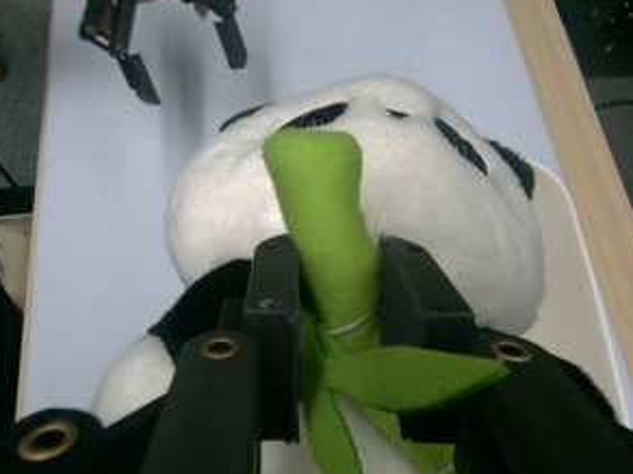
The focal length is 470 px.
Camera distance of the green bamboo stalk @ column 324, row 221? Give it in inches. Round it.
4in

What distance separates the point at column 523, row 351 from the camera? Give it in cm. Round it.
7cm

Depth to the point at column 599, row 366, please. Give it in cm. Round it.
42cm

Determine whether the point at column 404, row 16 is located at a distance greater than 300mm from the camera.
yes

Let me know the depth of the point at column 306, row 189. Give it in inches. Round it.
4in

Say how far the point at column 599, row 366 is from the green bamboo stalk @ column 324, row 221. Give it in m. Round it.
0.41m

